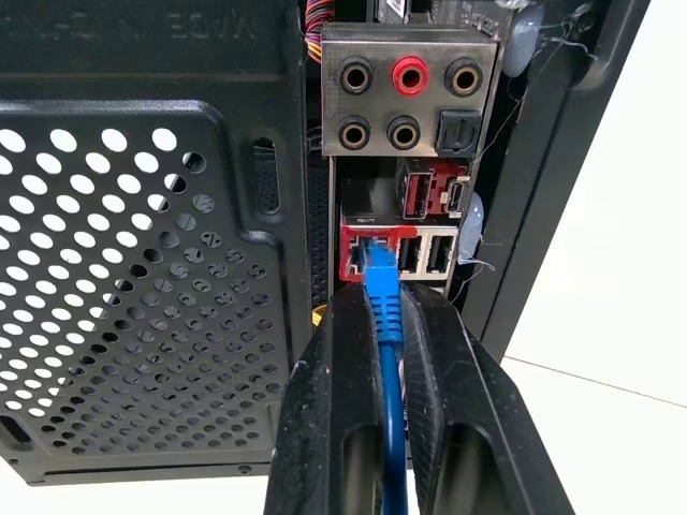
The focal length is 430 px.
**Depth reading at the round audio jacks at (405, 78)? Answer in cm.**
~9.0 cm.

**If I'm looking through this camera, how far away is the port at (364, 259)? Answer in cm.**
~10.4 cm.

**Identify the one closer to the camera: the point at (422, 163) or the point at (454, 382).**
The point at (454, 382).

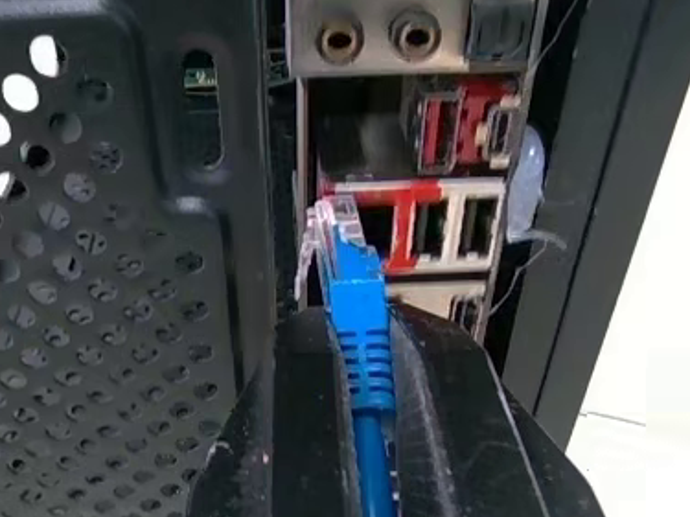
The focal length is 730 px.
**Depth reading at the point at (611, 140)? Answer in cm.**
~12.1 cm.

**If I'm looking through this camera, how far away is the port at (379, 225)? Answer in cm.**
~11.8 cm.

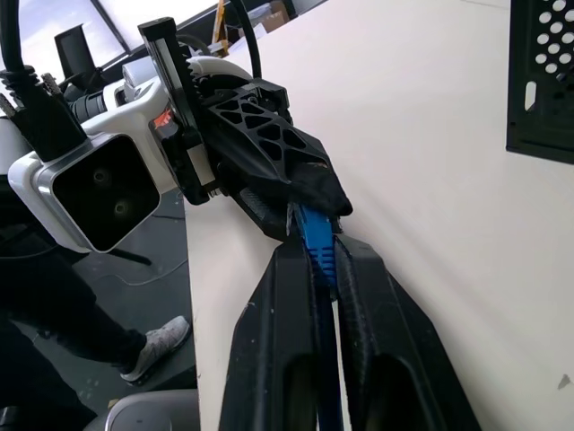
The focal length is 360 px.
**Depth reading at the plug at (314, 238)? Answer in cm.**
~9.2 cm.

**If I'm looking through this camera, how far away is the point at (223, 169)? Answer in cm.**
~15.0 cm.

